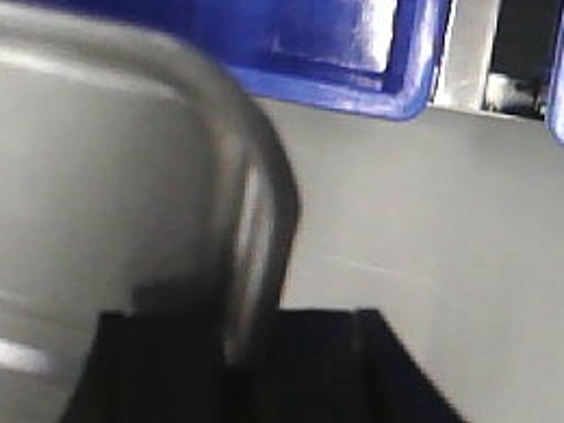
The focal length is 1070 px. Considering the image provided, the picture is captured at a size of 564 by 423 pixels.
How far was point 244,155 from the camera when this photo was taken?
11.8cm

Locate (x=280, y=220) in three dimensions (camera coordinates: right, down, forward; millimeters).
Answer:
(0, 1, 118)

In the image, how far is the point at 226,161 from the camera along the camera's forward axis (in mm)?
119

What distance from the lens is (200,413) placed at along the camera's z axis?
0.097 meters

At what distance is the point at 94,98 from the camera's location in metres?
0.123

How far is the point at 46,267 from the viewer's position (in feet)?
0.428

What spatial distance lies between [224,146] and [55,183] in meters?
0.022

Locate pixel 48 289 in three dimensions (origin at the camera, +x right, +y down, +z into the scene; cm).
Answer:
(-2.9, 1.0, 13.2)

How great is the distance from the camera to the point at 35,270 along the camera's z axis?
0.131m

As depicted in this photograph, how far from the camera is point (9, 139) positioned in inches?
4.98

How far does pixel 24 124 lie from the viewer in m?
0.126

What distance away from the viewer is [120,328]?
0.364ft

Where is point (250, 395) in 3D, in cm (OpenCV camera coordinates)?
(-0.3, 1.7, 10.3)
